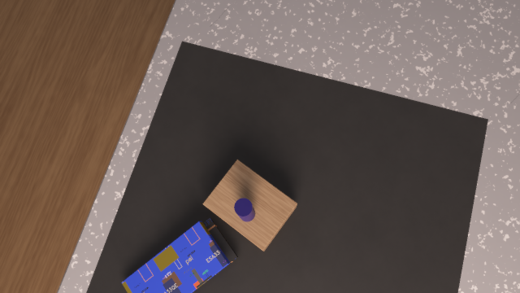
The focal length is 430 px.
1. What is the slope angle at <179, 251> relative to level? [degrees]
11°
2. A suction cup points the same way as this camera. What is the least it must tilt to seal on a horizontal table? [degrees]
16°
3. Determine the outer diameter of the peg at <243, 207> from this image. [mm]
17mm
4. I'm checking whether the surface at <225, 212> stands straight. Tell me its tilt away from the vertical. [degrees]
90°
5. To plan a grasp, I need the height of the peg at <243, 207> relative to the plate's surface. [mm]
51mm
